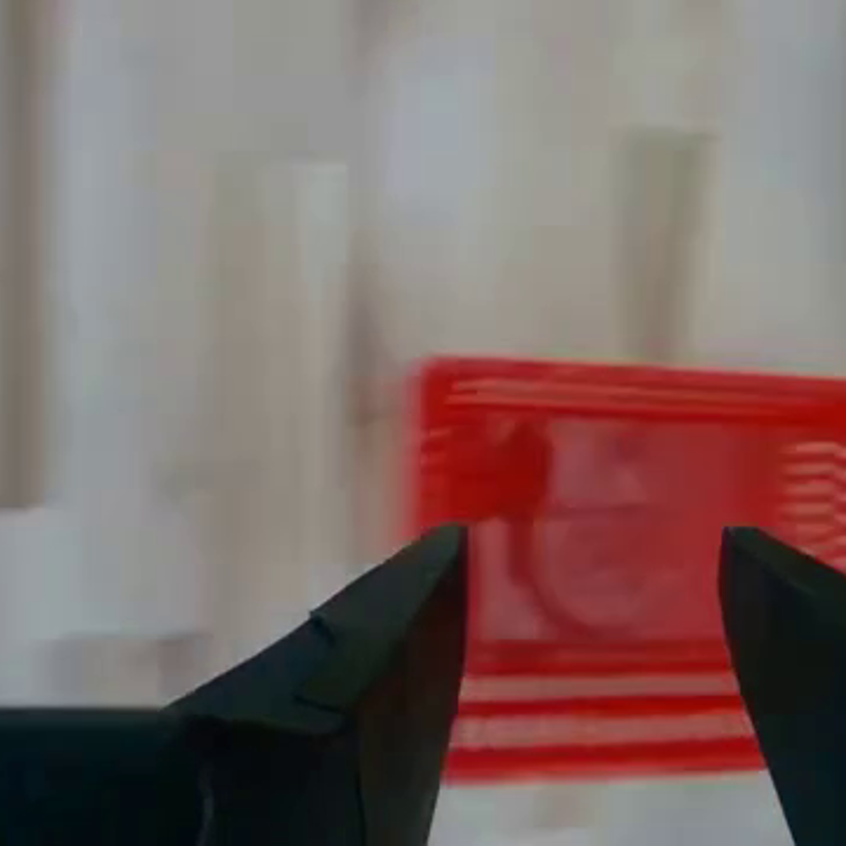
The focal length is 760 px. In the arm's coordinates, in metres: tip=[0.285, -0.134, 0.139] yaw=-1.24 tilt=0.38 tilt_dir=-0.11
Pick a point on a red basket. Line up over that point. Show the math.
Red basket: at (593, 461)
Going straight down, the gripper lands at: (494, 484)
Error right in the picture ≈ 0.034 m
Error up in the picture ≈ 0.007 m
Picture right, in the arm's axes = (cos(yaw), sin(yaw)) = (cos(-1.24), sin(-1.24)) = (0.325, -0.946)
Picture up, in the arm's axes = (-sin(yaw), cos(yaw)) = (0.946, 0.325)
Move = error right × picture right + error up × picture up = 0.034 × (0.325, -0.946) + 0.007 × (0.946, 0.325) = (0.018, -0.030) m
Target = tip + move = (0.285, -0.134) + (0.018, -0.030) = (0.303, -0.164) m
Length of the move = √(0.018² + (-0.030)²) = 0.035 m
Already lined up (within 0.02 m)? 0.035 ≥ 0.02, so no
